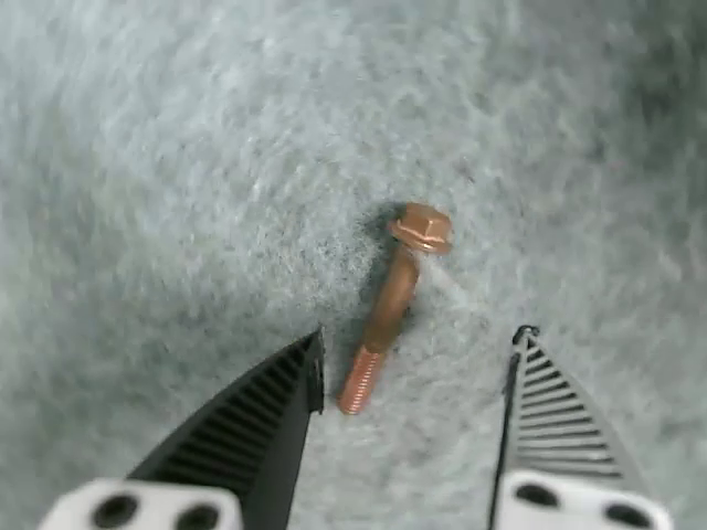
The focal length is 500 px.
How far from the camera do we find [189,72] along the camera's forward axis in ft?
0.534

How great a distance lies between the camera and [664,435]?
0.158m

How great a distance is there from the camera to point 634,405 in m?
0.157

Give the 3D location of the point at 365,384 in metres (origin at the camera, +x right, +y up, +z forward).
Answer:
(0.004, -0.041, 0.169)

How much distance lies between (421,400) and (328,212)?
0.071 metres

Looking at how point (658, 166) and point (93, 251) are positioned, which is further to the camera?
point (93, 251)

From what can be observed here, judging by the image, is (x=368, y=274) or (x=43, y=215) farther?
(x=43, y=215)

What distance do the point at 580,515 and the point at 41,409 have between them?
0.211 meters

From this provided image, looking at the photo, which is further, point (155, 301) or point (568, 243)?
point (155, 301)

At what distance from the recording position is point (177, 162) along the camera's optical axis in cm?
17.0

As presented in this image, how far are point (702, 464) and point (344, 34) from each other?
17.5 cm

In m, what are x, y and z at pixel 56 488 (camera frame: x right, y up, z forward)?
(-0.127, -0.096, 0.213)

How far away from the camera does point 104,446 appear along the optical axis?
202 mm

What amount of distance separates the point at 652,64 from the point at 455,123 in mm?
55

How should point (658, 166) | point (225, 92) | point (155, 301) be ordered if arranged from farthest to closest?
1. point (155, 301)
2. point (225, 92)
3. point (658, 166)

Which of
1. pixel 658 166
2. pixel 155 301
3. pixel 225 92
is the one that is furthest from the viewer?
pixel 155 301

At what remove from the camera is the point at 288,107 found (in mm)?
159

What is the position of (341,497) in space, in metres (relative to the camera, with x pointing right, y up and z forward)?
(-0.005, -0.086, 0.185)

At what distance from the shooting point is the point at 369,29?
0.150 m

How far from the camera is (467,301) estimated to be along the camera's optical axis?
16.1cm

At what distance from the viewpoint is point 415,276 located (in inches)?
6.27

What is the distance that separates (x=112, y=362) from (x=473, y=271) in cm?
14.0

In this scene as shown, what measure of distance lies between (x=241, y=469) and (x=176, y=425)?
123 millimetres
